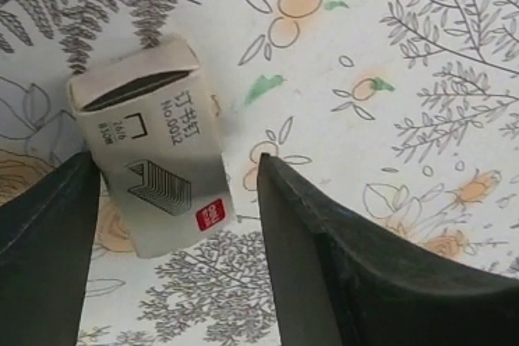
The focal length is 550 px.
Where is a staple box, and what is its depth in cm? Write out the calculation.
Pixel: (149, 144)
Edge pixels: (102, 173), (218, 124)
Apparent size = sqrt((218 - 102)^2 + (173 - 124)^2) = 126 px
Real size: about 3.1 cm
Distance from the camera = focal length * real size / apparent size = 550 * 3.1 / 126 = 13.5 cm
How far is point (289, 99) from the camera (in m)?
0.161
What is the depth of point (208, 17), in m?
0.137
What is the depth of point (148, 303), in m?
0.194
